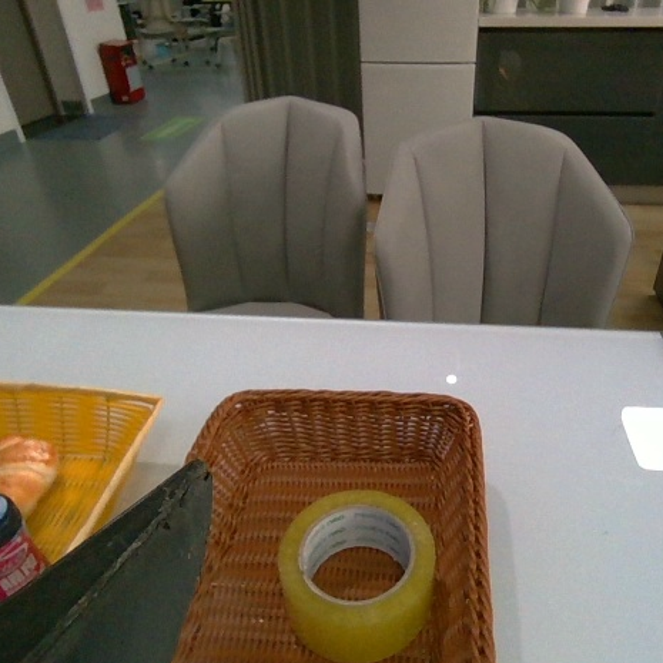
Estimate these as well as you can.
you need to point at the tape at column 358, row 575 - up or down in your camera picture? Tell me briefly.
Go down.
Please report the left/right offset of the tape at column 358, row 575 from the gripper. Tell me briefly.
Approximately 4.2 cm left.
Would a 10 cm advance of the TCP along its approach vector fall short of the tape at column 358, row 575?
Yes
